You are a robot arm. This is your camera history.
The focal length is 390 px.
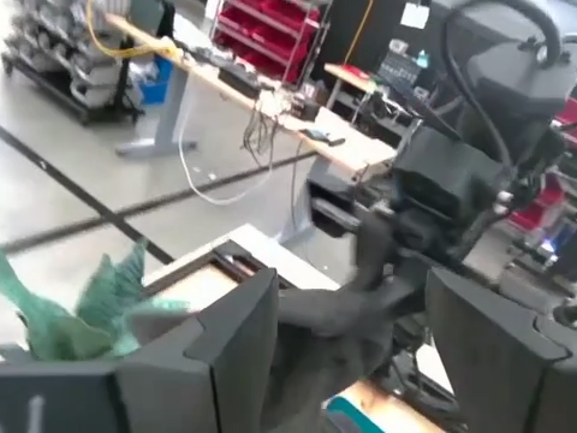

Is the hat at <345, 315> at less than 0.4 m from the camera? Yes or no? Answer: Yes.
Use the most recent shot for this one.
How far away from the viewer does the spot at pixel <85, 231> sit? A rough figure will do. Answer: That's 2.0 m.
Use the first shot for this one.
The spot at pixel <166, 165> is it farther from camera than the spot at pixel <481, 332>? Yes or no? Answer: Yes.
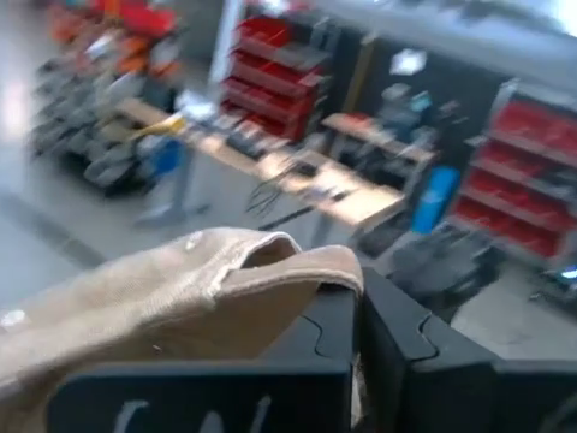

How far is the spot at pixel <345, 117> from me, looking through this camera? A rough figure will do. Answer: The camera is 5.0 m from the spot at pixel <345, 117>.
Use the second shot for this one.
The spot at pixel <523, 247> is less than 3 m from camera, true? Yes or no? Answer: No.
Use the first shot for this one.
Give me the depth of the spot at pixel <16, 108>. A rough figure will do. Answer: It's about 2.7 m away.
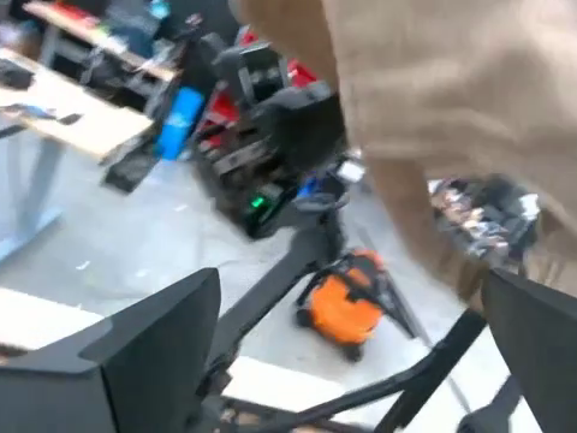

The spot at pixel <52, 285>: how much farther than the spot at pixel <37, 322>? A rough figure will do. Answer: I'd say 1.4 m.
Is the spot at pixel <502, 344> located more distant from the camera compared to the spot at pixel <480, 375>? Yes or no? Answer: No.
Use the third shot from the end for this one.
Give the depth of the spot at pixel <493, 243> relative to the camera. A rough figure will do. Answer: It's 3.9 m away.
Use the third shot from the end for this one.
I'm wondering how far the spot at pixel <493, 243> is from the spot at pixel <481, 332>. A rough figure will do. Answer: Straight line: 4.3 m.
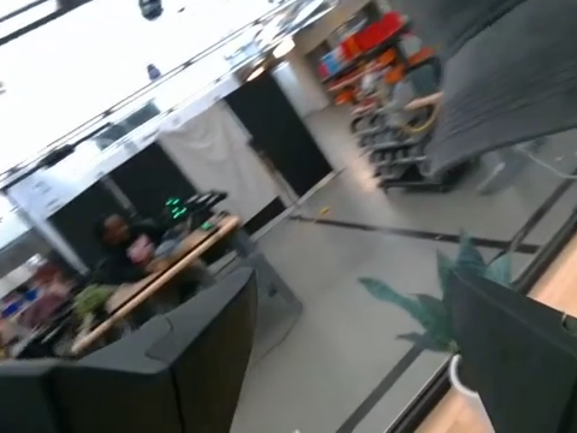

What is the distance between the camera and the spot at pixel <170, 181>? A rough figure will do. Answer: I'd say 4.4 m.
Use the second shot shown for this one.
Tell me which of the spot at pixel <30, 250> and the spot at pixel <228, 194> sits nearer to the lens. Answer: That would be the spot at pixel <30, 250>.
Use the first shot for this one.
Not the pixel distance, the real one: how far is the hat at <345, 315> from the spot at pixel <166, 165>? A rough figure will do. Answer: roughly 2.8 m
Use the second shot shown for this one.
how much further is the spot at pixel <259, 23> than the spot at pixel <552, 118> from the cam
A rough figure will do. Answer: About 1.2 m.
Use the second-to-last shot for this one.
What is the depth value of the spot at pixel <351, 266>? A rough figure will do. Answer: The depth is 2.6 m.
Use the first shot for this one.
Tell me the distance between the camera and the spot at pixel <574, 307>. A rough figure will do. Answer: Approximately 2.2 m.
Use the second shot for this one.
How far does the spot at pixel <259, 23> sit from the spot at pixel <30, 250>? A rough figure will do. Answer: approx 4.0 m
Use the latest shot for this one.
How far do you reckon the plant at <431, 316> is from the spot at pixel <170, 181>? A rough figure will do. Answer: It's about 4.3 m.
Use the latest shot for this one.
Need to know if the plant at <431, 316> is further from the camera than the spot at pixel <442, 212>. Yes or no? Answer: No.
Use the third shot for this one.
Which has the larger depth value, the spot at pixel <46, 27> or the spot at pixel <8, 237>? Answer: It's the spot at pixel <46, 27>.
